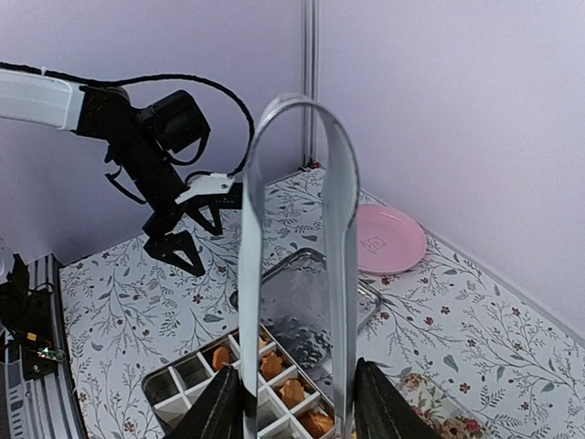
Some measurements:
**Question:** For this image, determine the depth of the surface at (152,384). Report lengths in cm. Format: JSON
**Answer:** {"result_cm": 32.3}

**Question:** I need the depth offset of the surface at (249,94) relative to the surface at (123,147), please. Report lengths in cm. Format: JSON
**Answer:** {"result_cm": 35.9}

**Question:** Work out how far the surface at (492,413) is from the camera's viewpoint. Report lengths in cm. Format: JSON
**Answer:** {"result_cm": 30.8}

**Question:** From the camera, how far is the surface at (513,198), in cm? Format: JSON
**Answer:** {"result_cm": 45.1}

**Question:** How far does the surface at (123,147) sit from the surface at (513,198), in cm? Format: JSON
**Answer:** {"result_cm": 60.5}

